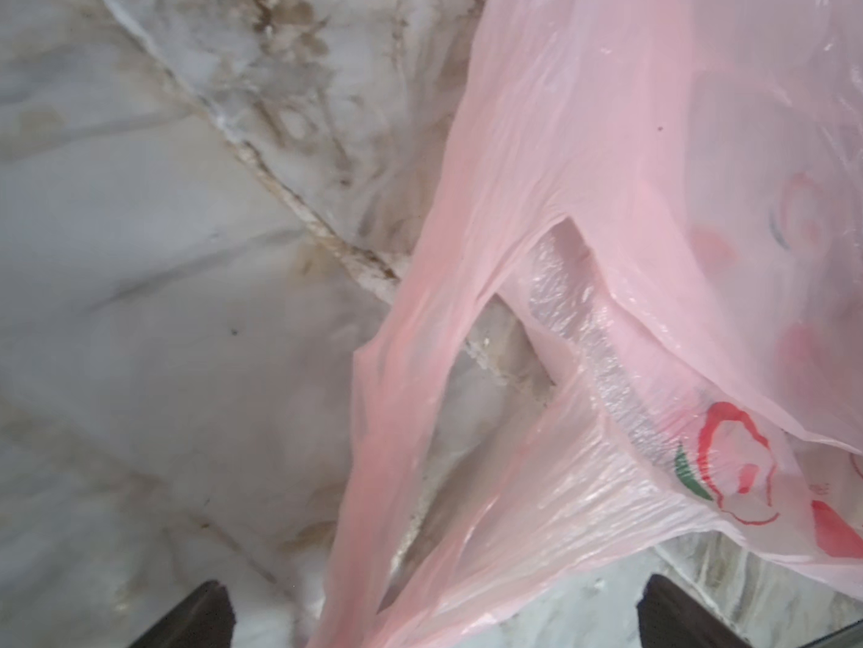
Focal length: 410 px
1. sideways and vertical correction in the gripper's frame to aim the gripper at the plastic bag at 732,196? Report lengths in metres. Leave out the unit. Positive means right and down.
(0.140, -0.068)
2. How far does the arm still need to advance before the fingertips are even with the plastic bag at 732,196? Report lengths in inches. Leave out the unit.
5.6
